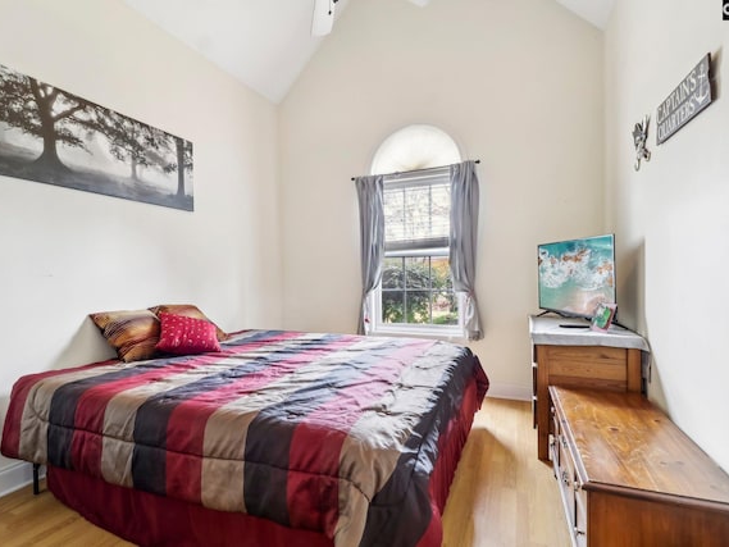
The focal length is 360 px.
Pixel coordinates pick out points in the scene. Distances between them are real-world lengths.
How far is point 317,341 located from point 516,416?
1660 mm

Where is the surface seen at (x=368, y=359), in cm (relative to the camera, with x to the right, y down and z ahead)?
(2, 50, 213)

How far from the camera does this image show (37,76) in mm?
2045

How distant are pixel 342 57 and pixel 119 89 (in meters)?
2.27

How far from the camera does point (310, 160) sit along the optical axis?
13.3 feet

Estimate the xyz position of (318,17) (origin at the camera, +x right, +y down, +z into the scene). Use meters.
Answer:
(-0.27, -1.47, 2.08)

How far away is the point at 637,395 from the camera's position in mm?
1947

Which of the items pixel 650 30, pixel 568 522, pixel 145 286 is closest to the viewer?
pixel 568 522

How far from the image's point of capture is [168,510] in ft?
4.64

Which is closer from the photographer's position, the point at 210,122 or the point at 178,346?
the point at 178,346

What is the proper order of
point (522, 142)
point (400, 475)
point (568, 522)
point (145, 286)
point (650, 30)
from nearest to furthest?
point (400, 475) → point (568, 522) → point (650, 30) → point (145, 286) → point (522, 142)

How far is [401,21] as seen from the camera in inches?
142

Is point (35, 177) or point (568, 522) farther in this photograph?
point (35, 177)

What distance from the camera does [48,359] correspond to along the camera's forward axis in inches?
82.1

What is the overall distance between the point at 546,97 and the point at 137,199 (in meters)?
3.41

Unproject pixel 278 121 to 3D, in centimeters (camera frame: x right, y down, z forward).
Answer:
(-101, -178, 421)

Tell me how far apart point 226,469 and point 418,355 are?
127 centimetres

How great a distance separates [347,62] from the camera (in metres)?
3.86

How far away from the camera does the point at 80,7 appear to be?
2.27 meters

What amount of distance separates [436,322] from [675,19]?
2.74 metres

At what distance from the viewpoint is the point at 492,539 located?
1536mm

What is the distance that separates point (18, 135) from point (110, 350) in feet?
4.58

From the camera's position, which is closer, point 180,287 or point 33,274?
point 33,274
